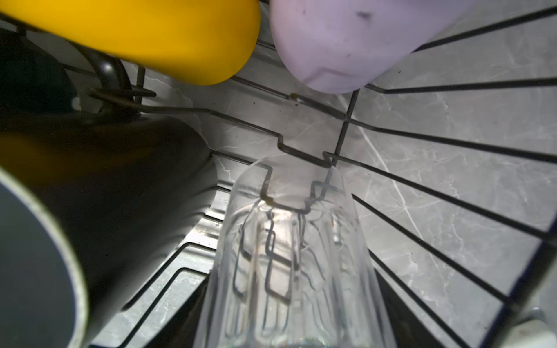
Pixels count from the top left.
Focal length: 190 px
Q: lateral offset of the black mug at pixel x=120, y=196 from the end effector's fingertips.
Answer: 56mm to the left.
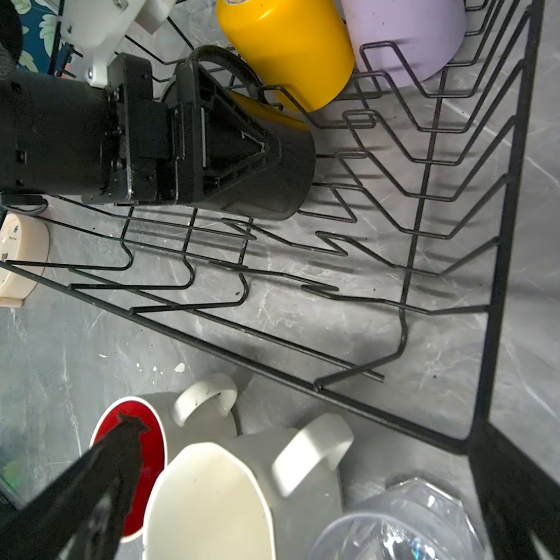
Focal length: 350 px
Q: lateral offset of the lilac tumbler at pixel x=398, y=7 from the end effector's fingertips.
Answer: 65mm to the right.
